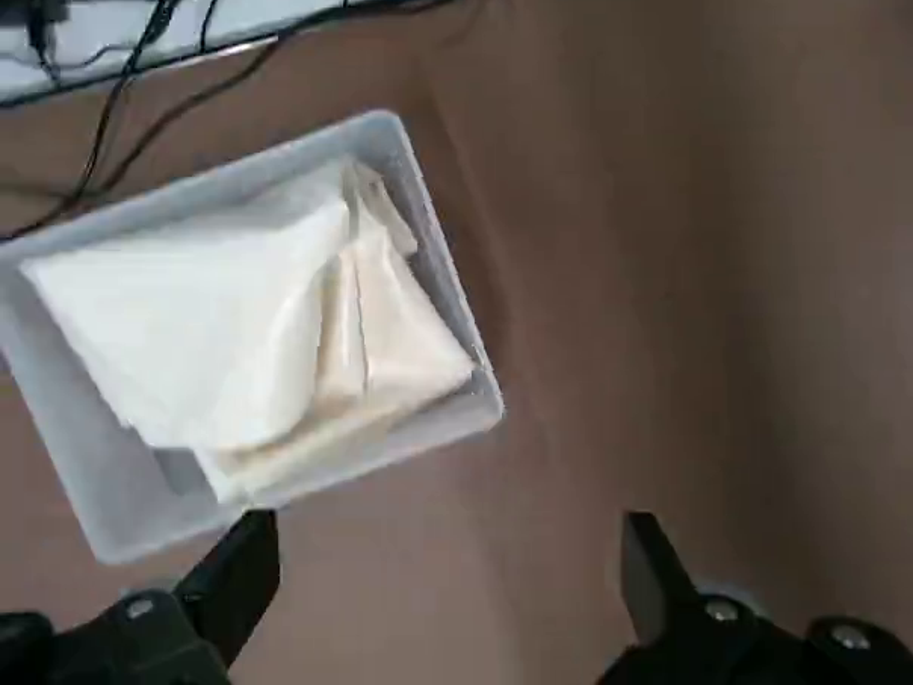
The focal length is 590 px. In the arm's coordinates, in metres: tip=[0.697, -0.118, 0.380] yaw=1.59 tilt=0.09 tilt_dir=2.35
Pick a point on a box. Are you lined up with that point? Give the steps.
Box: pixel (142, 499)
Where the gripper would land: (458, 365)
Offset right in the image ≈ -0.265 m
Offset up in the image ≈ -0.110 m
Image right, in the arm's axes = (cos(yaw), sin(yaw)) = (cos(1.59), sin(1.59)) = (-0.019, 1.000)
Image up, in the arm's axes = (-sin(yaw), cos(yaw)) = (-1.000, -0.019)
Move = offset right × image right + offset up × image up = -0.265 × (-0.019, 1.000) + (-0.110) × (-1.000, -0.019) = (0.115, -0.263) m
Target = tip + move = (0.697, -0.118) + (0.115, -0.263) = (0.812, -0.381) m
Distance to move = √(0.115² + (-0.263)²) = 0.287 m
Lined up (within 0.02 m)? 0.287 ≥ 0.02, so no
